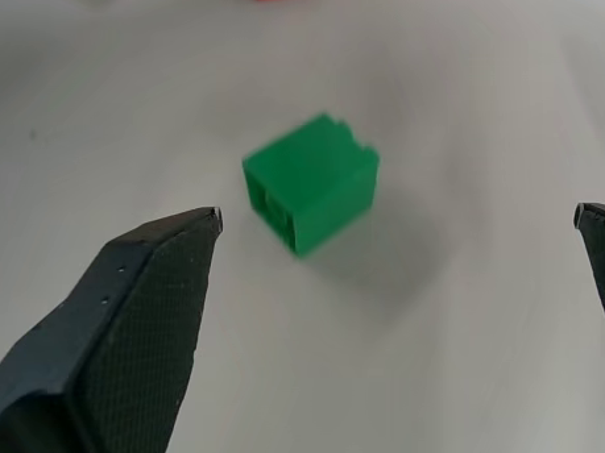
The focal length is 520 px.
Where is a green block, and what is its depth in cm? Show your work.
Location: (313, 178)
Opposite edges: (261, 217), (359, 145)
Apparent size = sqrt((359 - 261)^2 + (217 - 145)^2) = 122 px
True size ≈ 4.3 cm
Depth = focal length * true size / apparent size = 520 * 4.3 / 122 = 18.3 cm
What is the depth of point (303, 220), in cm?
16.7
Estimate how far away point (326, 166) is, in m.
0.173
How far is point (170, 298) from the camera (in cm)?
7.8
